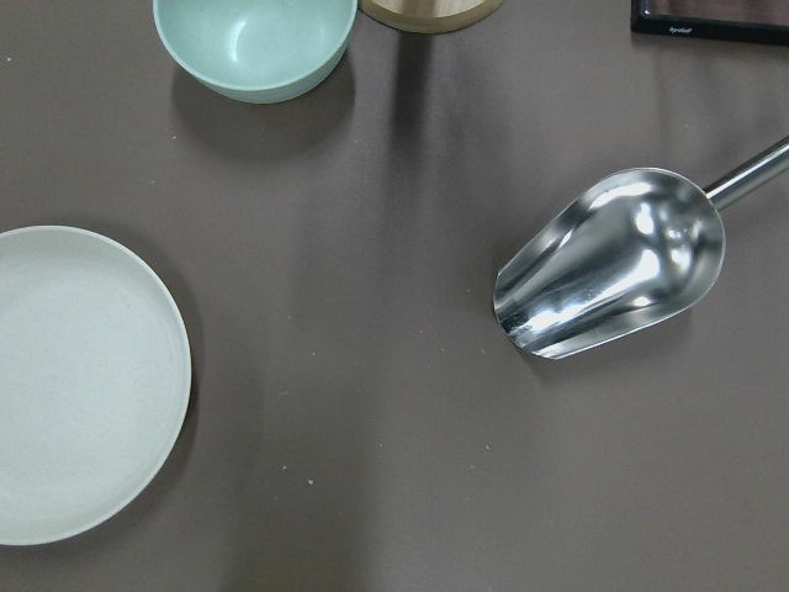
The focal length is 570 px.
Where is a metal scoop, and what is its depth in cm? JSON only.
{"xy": [631, 255], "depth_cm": 36.9}
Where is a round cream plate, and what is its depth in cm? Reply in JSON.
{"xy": [96, 369], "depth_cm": 38.5}
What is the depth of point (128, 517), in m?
0.368
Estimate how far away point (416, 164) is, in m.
0.412
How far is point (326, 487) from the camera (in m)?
0.371
